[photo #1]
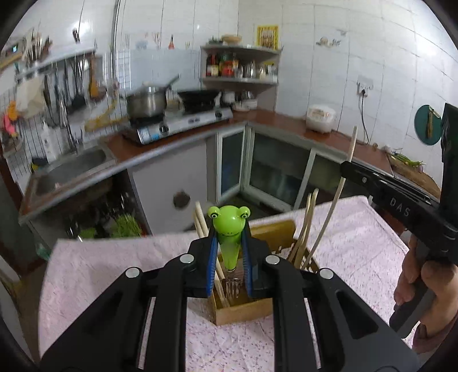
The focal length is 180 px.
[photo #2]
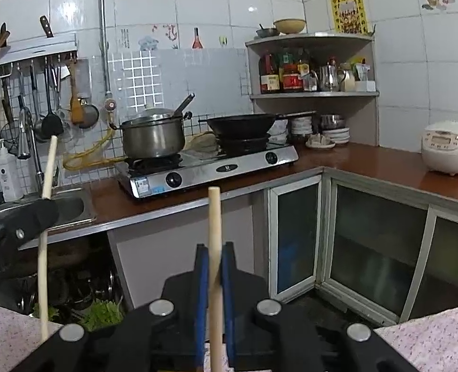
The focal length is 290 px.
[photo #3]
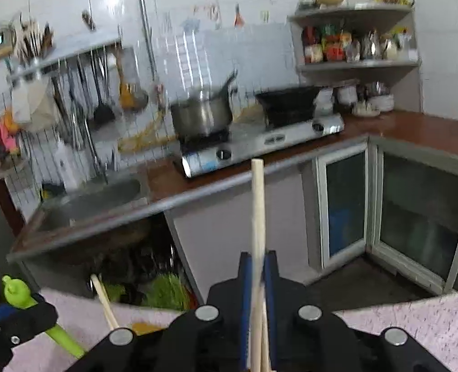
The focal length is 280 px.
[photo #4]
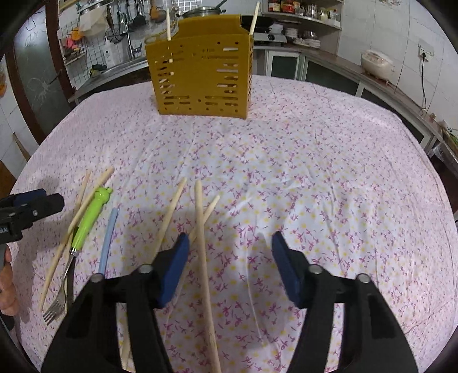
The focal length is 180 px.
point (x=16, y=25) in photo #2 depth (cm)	92
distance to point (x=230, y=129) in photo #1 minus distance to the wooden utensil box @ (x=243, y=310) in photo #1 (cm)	98
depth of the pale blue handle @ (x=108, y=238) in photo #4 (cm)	14
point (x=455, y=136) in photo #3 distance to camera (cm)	89
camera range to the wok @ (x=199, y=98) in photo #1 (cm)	108
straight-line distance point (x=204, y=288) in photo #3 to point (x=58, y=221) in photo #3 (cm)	63
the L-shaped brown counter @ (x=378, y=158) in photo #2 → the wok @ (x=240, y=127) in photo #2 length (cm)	69
